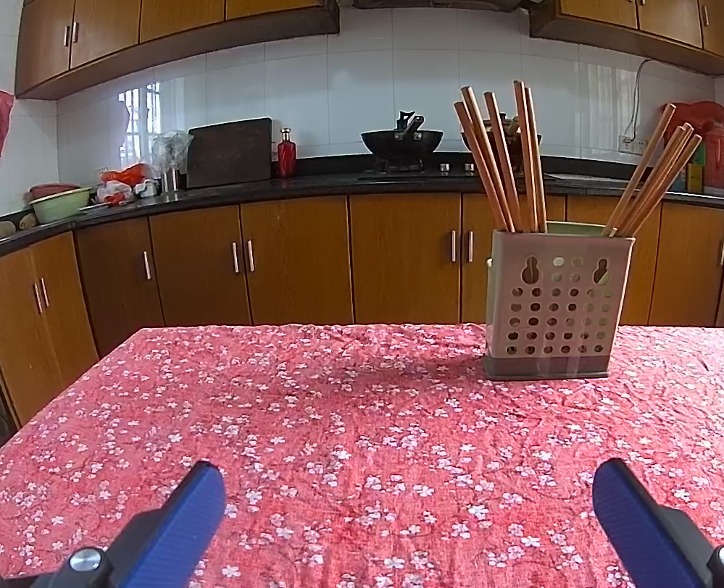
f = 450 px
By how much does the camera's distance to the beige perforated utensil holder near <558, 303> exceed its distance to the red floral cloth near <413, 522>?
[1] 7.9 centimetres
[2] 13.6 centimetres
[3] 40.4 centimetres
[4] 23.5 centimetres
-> 2
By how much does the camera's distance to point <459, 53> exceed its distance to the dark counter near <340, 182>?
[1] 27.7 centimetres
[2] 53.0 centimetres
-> 1
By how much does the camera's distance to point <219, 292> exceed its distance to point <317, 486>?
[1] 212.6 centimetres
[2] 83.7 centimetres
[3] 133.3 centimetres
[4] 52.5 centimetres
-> 3
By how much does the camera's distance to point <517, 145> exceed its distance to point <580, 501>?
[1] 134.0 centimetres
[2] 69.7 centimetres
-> 1
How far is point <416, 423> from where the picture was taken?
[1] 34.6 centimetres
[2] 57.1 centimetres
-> 1
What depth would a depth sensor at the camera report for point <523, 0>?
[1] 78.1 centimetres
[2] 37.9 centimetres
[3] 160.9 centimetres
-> 3
